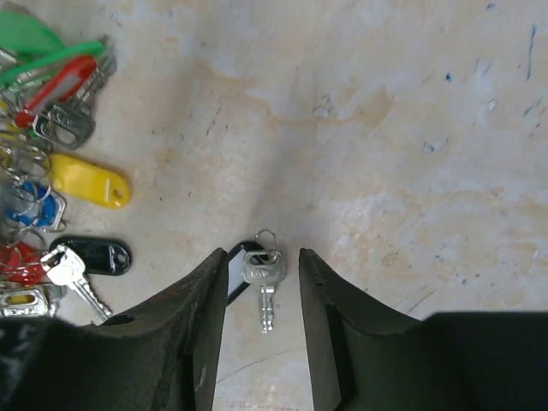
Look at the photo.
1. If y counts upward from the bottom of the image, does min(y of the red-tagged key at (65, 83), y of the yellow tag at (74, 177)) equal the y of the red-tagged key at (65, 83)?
no
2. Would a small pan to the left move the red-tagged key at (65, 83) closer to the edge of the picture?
no
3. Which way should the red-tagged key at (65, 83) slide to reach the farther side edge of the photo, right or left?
right
